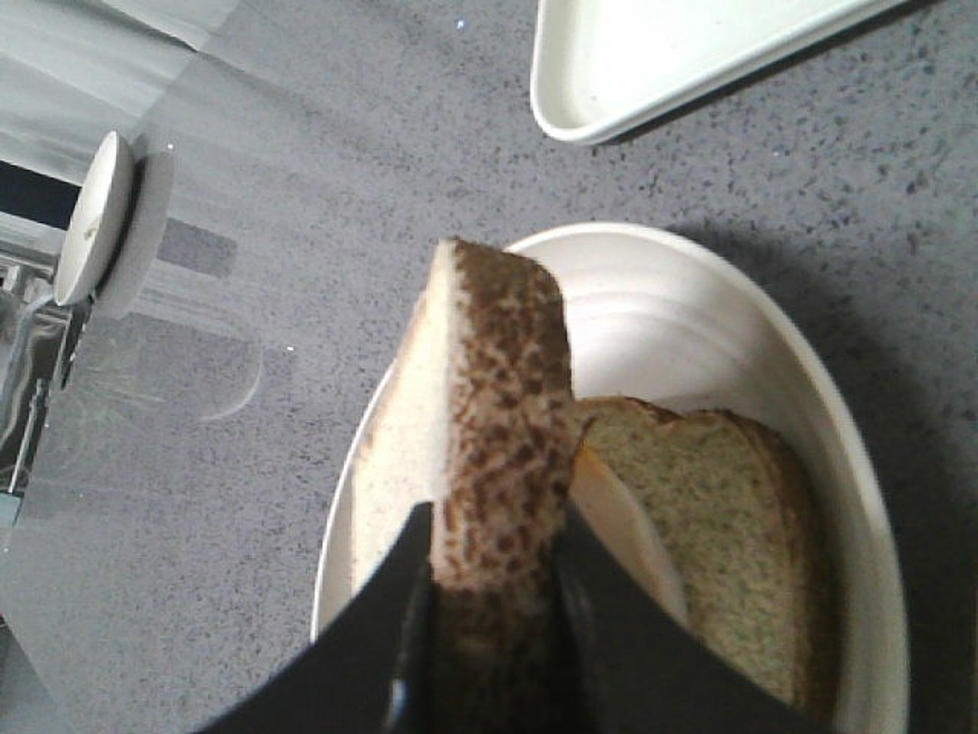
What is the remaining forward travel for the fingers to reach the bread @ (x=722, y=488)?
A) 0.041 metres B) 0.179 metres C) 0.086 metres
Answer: A
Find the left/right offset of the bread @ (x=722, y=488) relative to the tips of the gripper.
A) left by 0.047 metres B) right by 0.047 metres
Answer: B
